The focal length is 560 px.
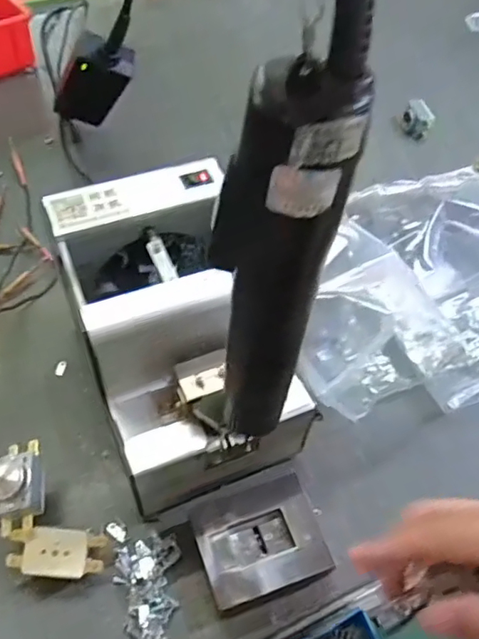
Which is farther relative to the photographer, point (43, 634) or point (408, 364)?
point (408, 364)

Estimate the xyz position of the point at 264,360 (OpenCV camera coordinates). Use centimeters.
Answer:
(1.1, 1.9, 26.0)

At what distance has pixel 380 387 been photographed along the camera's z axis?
459mm

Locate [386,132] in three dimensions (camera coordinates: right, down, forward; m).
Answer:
(0.164, -0.209, 0.634)

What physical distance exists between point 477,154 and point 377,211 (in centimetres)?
18.5

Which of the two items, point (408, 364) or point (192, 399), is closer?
point (192, 399)

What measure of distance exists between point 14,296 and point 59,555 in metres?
0.23

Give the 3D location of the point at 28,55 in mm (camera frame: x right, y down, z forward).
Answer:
(-259, -324, 686)

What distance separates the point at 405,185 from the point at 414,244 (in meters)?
0.09

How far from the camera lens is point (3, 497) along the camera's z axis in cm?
34.7

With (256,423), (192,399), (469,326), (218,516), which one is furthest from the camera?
(469,326)

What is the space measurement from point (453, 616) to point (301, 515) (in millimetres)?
126

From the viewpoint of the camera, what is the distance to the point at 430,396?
1.485 ft

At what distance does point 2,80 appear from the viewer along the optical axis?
0.68 metres

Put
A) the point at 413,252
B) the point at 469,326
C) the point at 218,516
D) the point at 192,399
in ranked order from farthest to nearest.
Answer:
the point at 413,252
the point at 469,326
the point at 218,516
the point at 192,399

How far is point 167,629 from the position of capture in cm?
34.9

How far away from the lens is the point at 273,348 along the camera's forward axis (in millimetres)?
256

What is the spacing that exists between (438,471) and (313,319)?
15.7 centimetres

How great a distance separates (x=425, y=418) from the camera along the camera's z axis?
448 millimetres

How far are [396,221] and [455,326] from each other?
0.399 ft

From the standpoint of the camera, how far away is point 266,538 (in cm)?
37.2

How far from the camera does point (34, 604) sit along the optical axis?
356 millimetres

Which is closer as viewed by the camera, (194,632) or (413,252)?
(194,632)
